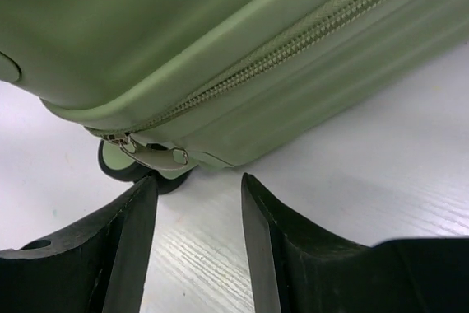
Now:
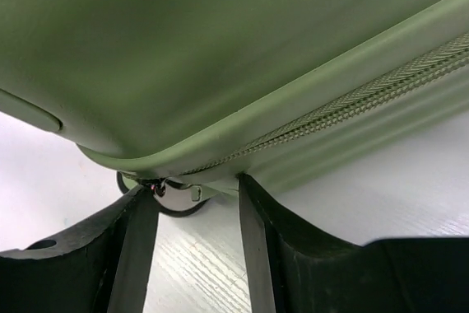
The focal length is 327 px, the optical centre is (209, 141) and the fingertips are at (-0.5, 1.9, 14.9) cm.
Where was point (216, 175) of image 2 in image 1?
[185, 129]
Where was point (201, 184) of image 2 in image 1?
[172, 145]
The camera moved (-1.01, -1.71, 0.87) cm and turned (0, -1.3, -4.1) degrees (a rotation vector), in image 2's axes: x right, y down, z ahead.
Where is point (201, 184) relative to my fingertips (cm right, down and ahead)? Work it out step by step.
Match in image 1: (172, 145)
Lens distortion: small
With the camera's turn undone = (172, 145) rotated by (0, 1.3, 4.1) degrees = (179, 143)
Parallax in y = 143 - 184 = -41 px
Pixels from centre = 143 - 141 = 2 px
Depth = (focal length × move down - pixels from centre × move ahead) / parallax = (327 × (-1.71) - 2 × 0.87) / (-41) = (-559.17 - 1.74) / (-41) = -560.91 / (-41) = 13.7 cm
Right of the camera = (x - centre x) × depth / focal length = (201 - 209) × 13.7 / 327 = -0.3 cm
Down from the camera = (y - centre y) × depth / focal length = (184 - 141) × 13.7 / 327 = 1.8 cm
Offset = (right, down, depth) - fingertips = (-0.3, 1.8, 13.7) - (-0.5, 1.9, 14.9) = (0.2, -0.1, -1.2) cm
Between the fingers? maybe
